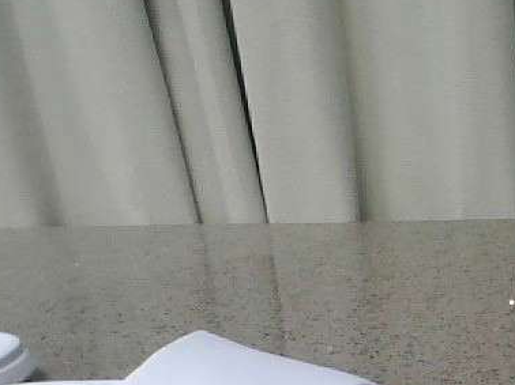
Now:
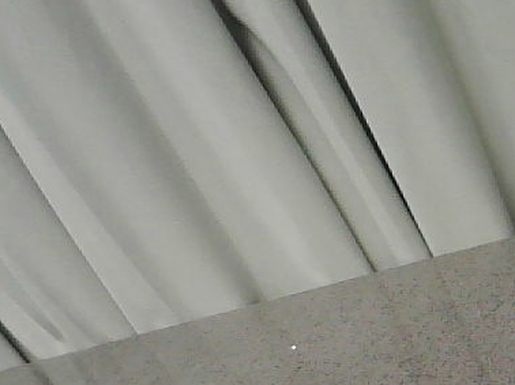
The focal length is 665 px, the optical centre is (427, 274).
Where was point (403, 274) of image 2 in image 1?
[231, 229]
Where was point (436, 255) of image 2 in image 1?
[273, 222]
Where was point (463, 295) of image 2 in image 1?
[287, 253]
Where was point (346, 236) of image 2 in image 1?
[181, 176]
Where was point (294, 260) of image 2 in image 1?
[114, 189]
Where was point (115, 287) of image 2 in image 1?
out of view
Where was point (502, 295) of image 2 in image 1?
[326, 259]
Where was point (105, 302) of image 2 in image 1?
out of view
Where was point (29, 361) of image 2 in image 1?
out of view
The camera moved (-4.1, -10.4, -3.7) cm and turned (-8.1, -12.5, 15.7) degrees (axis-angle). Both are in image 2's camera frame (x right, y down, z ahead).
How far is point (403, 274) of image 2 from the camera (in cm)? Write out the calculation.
Match in image 1: (231, 229)
Lens distortion: small
Without the rotation = (231, 229) rotated by (8.1, 12.5, -15.7) degrees = (361, 172)
Shift in y = 172 − 274 = -102 px
Pixels from centre = 172 − 274 = -102 px
Depth = (focal length × move down − pixels from centre × move ahead) ÷ shift = (665 × (-10.4) − (-102) × (-3.7)) ÷ (-102) = (-6916 − 377.4) ÷ (-102) = -7293.4 ÷ (-102) = 71.5 cm
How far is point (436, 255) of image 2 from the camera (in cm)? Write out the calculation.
Match in image 1: (273, 222)
Lens distortion: small
Without the rotation = (273, 222) rotated by (8.1, 12.5, -15.7) degrees = (397, 153)
Shift in y = 153 − 255 = -102 px
Pixels from centre = 153 − 274 = -121 px
Depth = (focal length × move down − pixels from centre × move ahead) ÷ shift = (665 × (-10.4) − (-121) × (-3.7)) ÷ (-102) = (-6916 − 447.7) ÷ (-102) = -7363.7 ÷ (-102) = 72.2 cm
